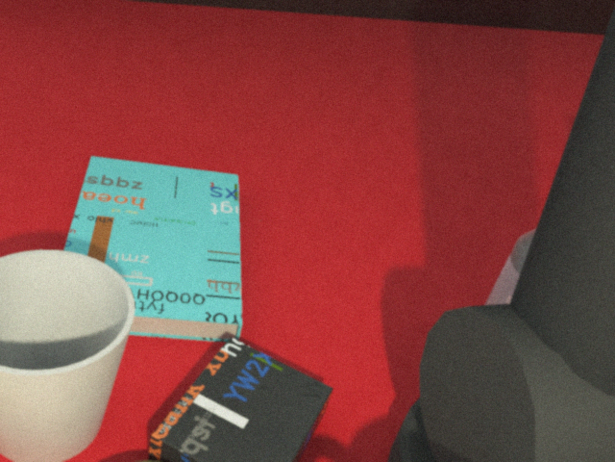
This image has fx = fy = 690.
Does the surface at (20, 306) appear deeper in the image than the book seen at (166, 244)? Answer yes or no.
no
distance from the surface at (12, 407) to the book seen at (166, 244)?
19.7 cm
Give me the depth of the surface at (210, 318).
45.5 cm
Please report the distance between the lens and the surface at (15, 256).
36.2 cm
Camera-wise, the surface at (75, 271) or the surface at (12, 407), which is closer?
the surface at (12, 407)
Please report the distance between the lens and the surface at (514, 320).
31.9 cm
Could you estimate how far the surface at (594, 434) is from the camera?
30.2 cm
